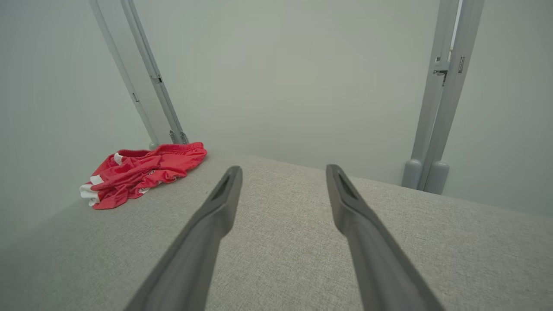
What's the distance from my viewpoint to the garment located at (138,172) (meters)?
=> 0.393 meters.
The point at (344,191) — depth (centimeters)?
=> 9.2 centimeters.
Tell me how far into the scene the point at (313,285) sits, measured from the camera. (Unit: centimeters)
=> 20.1 centimeters.
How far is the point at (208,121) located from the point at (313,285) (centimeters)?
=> 75.8 centimeters.
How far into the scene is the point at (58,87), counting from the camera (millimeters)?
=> 589 millimeters.
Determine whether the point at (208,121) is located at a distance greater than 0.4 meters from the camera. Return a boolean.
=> True
